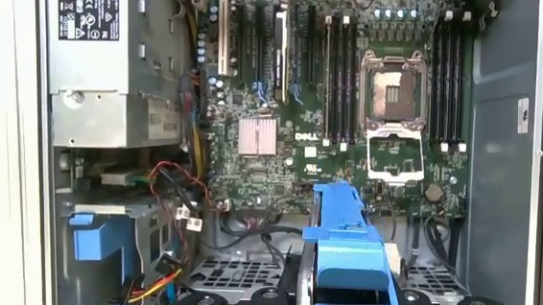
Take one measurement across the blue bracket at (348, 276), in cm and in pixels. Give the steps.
True size: about 2.1 cm
Endpoints: (316, 279), (391, 273)
Size in pixels = sqrt((391 - 316)^2 + (279 - 273)^2) = 75 px
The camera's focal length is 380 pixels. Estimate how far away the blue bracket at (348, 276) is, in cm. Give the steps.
Distance from the camera = focal length * true size / size in pixels = 380 * 2.1 / 75 = 10.6 cm
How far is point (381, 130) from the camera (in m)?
0.444
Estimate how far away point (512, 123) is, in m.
0.354
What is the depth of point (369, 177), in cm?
45.3
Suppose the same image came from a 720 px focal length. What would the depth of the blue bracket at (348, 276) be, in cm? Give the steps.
Distance from the camera = focal length * true size / size in pixels = 720 * 2.1 / 75 = 20.2 cm
